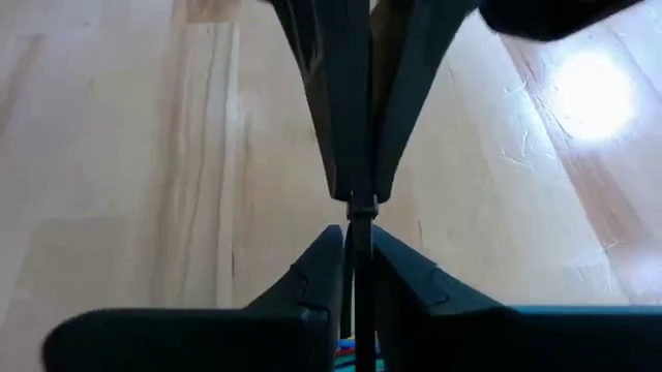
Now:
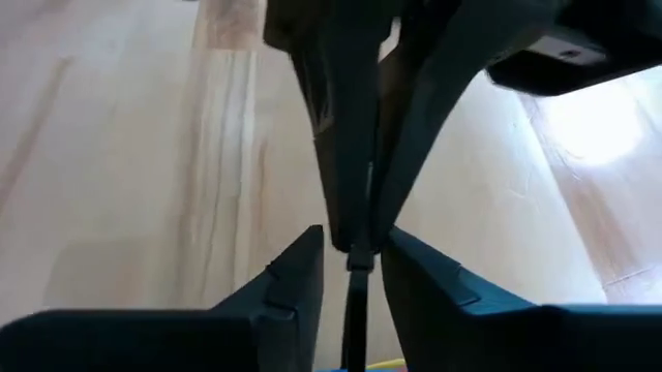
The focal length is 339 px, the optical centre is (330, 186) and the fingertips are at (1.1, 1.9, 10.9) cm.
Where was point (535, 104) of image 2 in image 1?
[529, 68]
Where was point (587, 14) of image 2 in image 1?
out of view
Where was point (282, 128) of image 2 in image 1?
[268, 105]
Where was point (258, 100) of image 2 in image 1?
[241, 75]
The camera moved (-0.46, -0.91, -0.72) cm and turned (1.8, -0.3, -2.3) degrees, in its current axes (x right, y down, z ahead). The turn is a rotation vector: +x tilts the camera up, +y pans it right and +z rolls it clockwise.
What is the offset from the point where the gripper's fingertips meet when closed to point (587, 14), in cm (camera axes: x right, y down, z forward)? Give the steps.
In image 1: out of view, so can't triangulate
Estimated depth ≈ 10.1 cm
Right of the camera ≈ 7.8 cm
Down from the camera ≈ -5.2 cm
Offset = (right, down, depth) - fingertips = (7.8, -5.2, 10.1) - (1.1, 1.9, 10.9) = (6.7, -7.1, -0.8) cm
Between the fingers? no
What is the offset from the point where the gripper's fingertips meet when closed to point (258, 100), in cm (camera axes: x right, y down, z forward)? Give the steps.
In image 1: (241, 75)
Lens distortion: small
With the camera's turn undone = (241, 75) rotated by (-1.8, 0.3, 2.3) degrees = (248, 83)
Disparity in y = 83 - 100 = -17 px
Pixels from centre = 83 - 186 = -103 px
Depth = (focal length · move down - pixels from centre · move ahead) / disparity = (339 · (-0.91) - (-103) · (-0.72)) / (-17) = (-308.49 - 74.16) / (-17) = -382.65 / (-17) = 22.5 cm
Right of the camera = (x - centre x) · depth / focal length = (258 - 330) · 22.5 / 339 = -4.8 cm
Down from the camera = (y - centre y) · depth / focal length = (100 - 186) · 22.5 / 339 = -5.7 cm
Offset = (right, down, depth) - fingertips = (-4.8, -5.7, 22.5) - (1.1, 1.9, 10.9) = (-5.9, -7.6, 11.6) cm
Between the fingers? no
